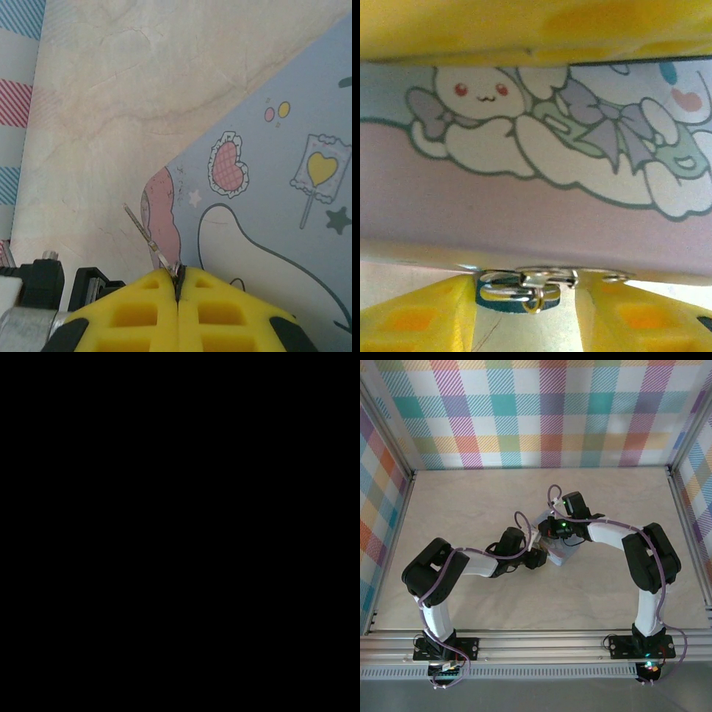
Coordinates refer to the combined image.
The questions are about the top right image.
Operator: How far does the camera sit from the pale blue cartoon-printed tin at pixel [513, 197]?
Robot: 5 centimeters
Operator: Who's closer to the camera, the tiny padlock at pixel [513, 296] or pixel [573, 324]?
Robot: the tiny padlock at pixel [513, 296]
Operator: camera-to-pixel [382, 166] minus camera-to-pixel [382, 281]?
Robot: -5 centimeters
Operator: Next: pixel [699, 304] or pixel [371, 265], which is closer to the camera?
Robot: pixel [371, 265]
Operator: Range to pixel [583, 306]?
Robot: 8 centimeters
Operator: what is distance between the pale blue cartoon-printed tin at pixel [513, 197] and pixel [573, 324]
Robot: 9 centimeters
